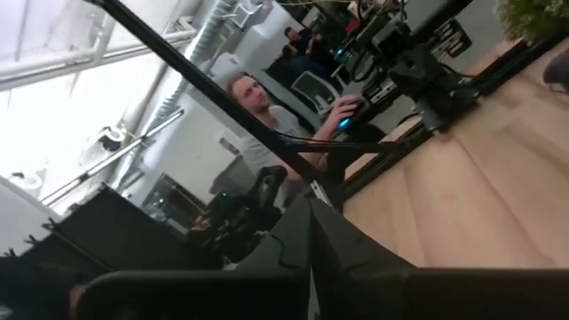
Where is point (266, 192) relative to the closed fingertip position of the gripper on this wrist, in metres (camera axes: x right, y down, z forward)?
(-0.063, 0.087, 0.865)

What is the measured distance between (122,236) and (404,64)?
2300 mm

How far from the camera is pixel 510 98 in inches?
21.30

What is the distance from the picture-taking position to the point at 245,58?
17.215 feet

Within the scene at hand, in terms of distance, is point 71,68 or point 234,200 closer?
point 234,200

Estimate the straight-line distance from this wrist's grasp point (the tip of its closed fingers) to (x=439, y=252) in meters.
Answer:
0.421

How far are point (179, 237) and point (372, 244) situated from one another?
2562 mm

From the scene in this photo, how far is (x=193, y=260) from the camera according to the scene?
232.0cm

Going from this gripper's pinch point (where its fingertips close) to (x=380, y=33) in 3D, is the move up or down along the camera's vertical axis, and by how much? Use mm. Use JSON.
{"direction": "up", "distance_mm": 248}

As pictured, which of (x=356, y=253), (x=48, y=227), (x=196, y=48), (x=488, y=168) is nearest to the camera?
(x=356, y=253)

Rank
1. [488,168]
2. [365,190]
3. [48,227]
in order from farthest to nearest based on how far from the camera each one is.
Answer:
[48,227], [365,190], [488,168]

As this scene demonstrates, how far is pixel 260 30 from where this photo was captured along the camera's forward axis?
511.5cm

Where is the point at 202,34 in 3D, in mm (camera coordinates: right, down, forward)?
(-1305, -2087, 4691)

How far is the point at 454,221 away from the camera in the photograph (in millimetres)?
454

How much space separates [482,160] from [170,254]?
2.263m

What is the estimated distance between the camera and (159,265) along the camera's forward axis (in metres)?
2.137

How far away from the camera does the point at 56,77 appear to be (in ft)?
9.021

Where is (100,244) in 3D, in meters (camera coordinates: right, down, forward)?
(-1.290, 0.593, 2.020)

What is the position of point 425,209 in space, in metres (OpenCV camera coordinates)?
(0.264, 0.088, 0.526)

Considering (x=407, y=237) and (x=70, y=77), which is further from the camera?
(x=70, y=77)

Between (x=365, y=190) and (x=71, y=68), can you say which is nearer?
(x=365, y=190)

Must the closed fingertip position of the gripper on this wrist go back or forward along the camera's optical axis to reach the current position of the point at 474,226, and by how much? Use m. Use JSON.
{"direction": "forward", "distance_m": 0.309}

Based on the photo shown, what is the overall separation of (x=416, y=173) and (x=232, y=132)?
4653 millimetres

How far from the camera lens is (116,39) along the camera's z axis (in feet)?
10.590

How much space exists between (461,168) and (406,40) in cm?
25.1

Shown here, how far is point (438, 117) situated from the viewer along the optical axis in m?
0.648

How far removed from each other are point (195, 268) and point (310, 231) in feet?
8.028
